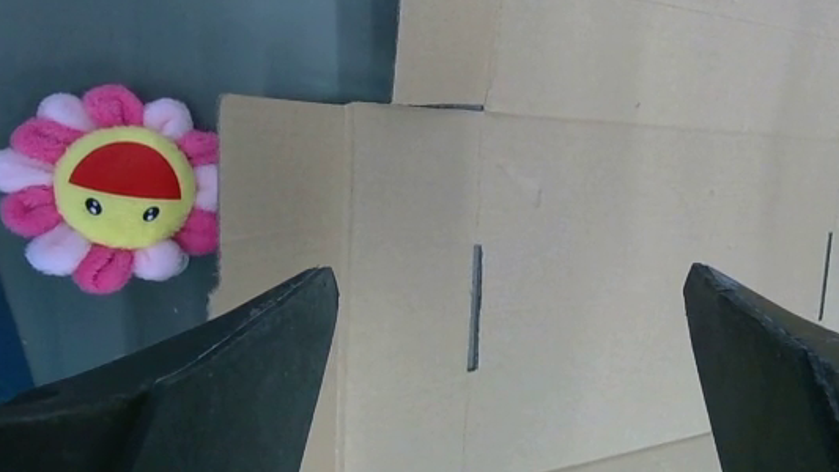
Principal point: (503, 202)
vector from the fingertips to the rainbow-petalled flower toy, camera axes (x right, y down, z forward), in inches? (-5.0, -1.1, 1.7)
